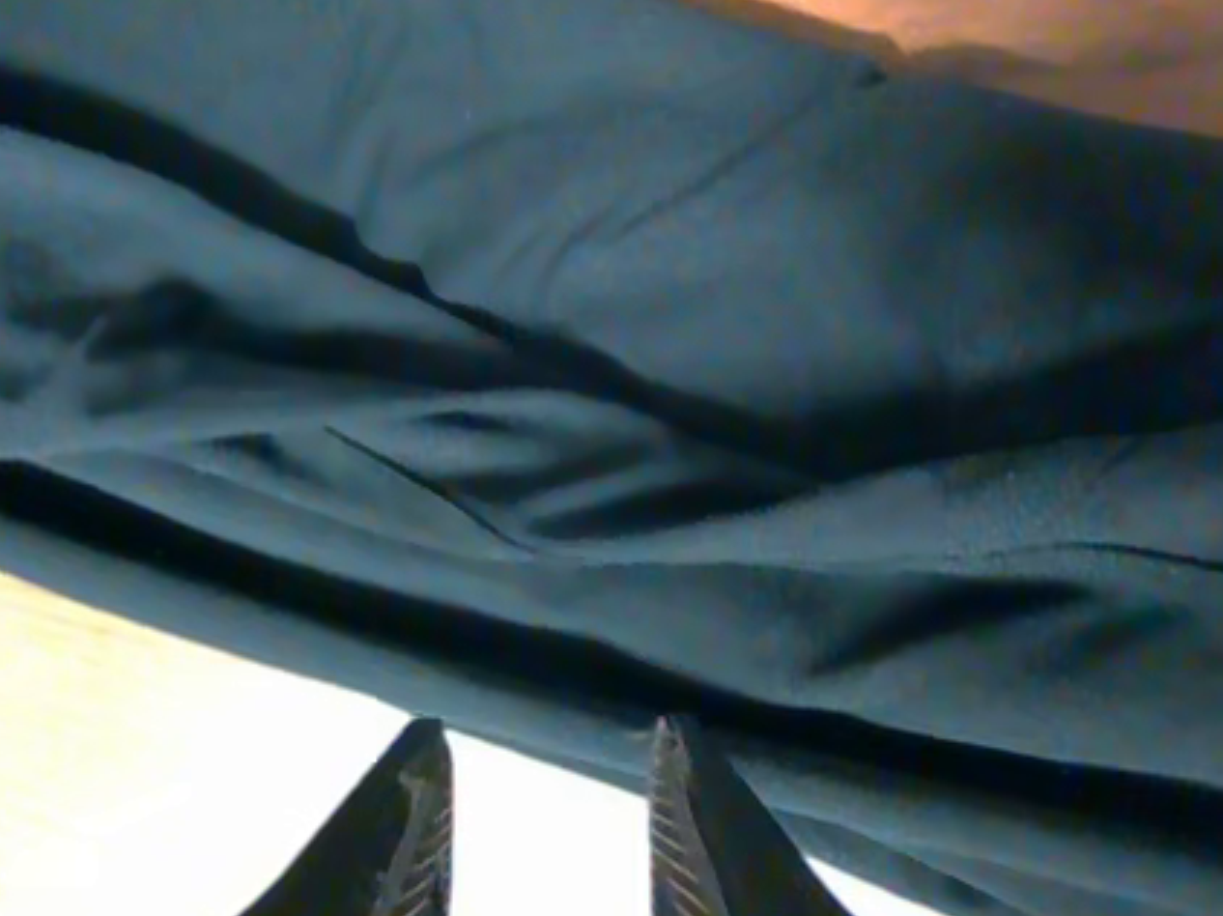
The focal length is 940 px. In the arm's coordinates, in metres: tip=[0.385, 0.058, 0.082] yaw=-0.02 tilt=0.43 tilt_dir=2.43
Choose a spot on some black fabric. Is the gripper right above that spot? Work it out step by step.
Black fabric: at (592, 366)
Where the gripper would land: (709, 569)
Gap right in the picture ≈ -0.026 m
Gap up in the picture ≈ 0.035 m
Picture right, in the arm's axes = (cos(yaw), sin(yaw)) = (cos(-0.02), sin(-0.02)) = (1.000, -0.020)
Picture up, in the arm's axes = (-sin(yaw), cos(yaw)) = (0.020, 1.000)
Move = gap right × picture right + gap up × picture up = -0.026 × (1.000, -0.020) + 0.035 × (0.020, 1.000) = (-0.025, 0.036) m
Goal = tip + move = (0.385, 0.058) + (-0.025, 0.036) = (0.360, 0.094) m
Length of the move = √((-0.025)² + 0.036²) = 0.044 m
Lined up (within 0.02 m)? 0.044 ≥ 0.02, so no
